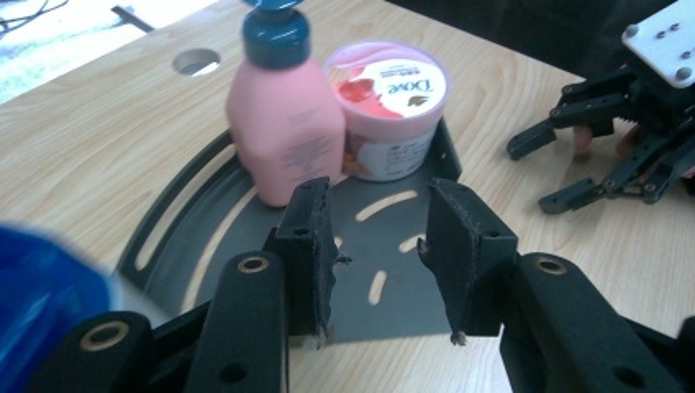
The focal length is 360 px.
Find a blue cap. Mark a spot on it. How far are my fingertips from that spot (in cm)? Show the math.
Where the fingertips would meet: pixel (378, 220), depth ≈ 11.4 cm
Blue cap: pixel (276, 25), depth ≈ 18.4 cm
Ahead = object depth - fingertip depth = 18.4 - 11.4 = 7.0 cm
Right of the fingertips ≈ -4.7 cm
Down from the fingertips ≈ -9.7 cm
Total distance = √(ahead² + right² + down²) = √(7.0² + (-4.7)² + (-9.7)²) = 12.9 cm
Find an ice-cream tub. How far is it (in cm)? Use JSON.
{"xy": [389, 81], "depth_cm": 26.1}
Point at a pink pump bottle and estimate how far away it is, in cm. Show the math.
Pixel: (286, 118)
Edge pixels: (229, 116), (326, 80)
Size in the image = √((326 - 229)² + (116 - 80)²) = 103 px
Actual size ≈ 6.4 cm
Distance from the camera = focal length · actual size / size in the image = 360 · 6.4 / 103 = 22.4 cm
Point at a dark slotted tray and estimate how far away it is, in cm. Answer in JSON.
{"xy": [220, 223], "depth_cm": 26.6}
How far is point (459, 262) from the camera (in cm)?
8.4
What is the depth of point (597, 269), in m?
0.261
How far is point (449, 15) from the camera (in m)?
1.274
